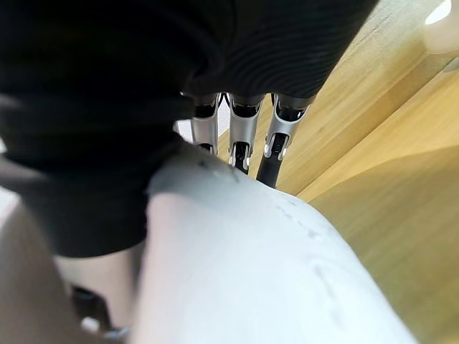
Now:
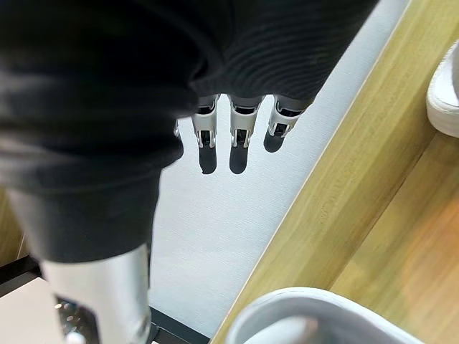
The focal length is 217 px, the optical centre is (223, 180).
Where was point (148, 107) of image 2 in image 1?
on the gripper
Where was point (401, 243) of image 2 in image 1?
out of view
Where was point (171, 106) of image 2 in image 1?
on the gripper
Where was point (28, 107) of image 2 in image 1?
on the gripper
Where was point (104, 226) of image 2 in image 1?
on the gripper
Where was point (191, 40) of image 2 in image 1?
on the gripper
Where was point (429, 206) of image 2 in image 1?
out of view
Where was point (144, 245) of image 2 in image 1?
on the gripper
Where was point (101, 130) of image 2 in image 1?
on the gripper
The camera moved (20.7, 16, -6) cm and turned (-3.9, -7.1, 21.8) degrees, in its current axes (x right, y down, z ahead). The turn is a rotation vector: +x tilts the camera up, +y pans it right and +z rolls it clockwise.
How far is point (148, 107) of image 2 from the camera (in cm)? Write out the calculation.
Match in image 1: it moves with the camera, so can't triangulate
Depth ≈ 4.6 cm
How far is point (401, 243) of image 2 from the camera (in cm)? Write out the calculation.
Match in image 1: out of view, so can't triangulate
Depth ≈ 15.7 cm
